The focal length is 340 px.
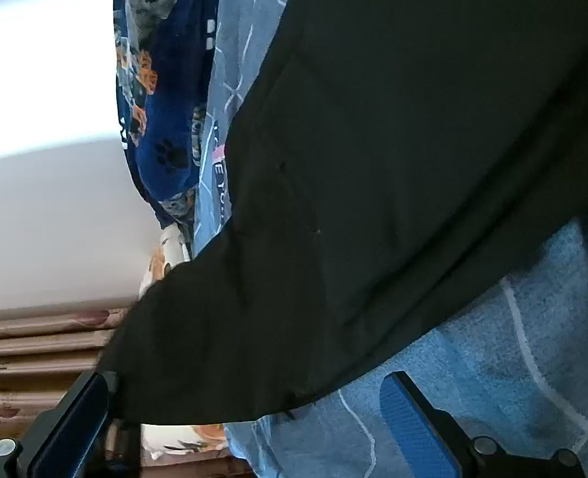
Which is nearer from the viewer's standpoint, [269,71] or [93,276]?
[269,71]

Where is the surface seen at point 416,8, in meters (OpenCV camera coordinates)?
(0.043, -0.076, 0.088)

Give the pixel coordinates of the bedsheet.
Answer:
[550, 344]

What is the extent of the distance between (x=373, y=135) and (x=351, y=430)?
6.15 inches

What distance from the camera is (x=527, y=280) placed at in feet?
0.262

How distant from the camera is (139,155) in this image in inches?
24.53

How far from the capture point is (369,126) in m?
0.127

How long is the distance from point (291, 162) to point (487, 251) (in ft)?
0.436

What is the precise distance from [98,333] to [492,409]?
4.331 ft

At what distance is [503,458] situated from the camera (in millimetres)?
60

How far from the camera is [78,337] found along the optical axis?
1.048m

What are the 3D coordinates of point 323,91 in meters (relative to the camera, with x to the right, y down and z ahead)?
(0.016, -0.071, 0.153)

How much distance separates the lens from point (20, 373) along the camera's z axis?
87.2 cm

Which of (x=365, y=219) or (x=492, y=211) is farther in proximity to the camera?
(x=365, y=219)

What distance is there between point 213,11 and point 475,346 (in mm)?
501

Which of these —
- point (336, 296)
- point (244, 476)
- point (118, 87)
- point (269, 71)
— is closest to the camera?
point (336, 296)

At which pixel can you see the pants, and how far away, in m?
(412,151), 0.106 m

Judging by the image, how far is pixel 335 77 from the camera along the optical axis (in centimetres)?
14.2

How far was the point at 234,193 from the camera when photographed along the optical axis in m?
0.317
